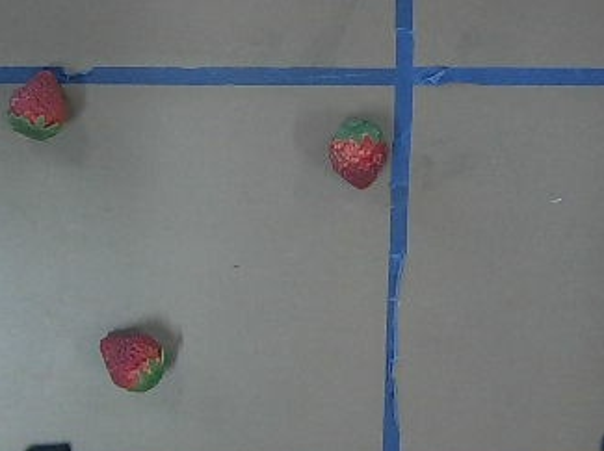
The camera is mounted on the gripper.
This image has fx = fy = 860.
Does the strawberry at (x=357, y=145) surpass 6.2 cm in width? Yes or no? no
